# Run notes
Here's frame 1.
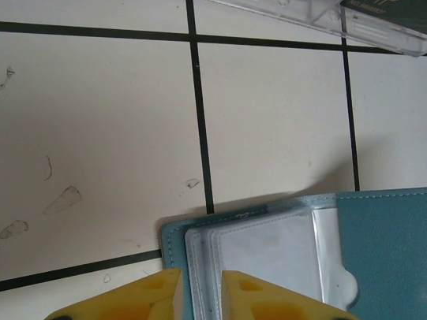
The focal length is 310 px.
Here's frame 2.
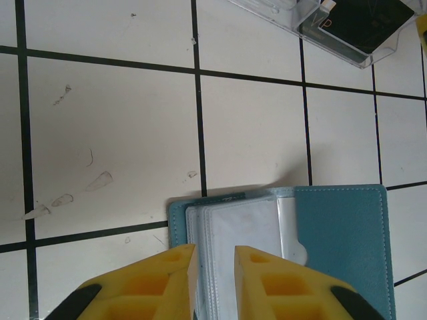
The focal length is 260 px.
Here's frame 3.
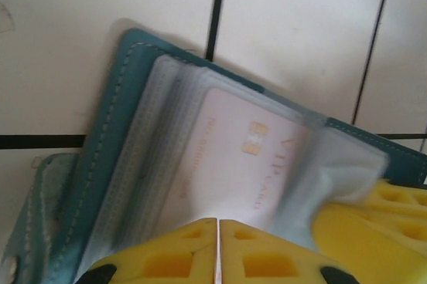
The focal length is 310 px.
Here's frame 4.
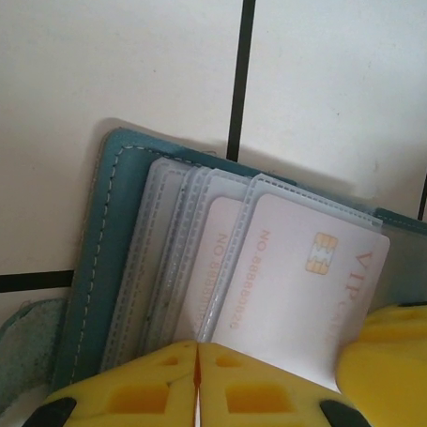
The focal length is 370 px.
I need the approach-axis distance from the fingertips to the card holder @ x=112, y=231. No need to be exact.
7 millimetres
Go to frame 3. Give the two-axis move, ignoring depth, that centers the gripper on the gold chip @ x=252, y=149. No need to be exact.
12 millimetres to the right and 16 millimetres up
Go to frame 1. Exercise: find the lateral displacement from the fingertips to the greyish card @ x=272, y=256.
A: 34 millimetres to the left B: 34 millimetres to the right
B
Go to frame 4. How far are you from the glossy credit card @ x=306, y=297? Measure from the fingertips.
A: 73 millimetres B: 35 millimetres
B
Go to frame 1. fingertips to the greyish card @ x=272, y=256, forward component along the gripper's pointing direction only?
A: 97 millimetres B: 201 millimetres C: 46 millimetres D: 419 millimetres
C
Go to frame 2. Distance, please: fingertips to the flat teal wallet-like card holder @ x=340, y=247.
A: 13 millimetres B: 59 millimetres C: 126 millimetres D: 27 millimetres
C
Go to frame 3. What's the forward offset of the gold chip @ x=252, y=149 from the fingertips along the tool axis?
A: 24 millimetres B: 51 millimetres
A
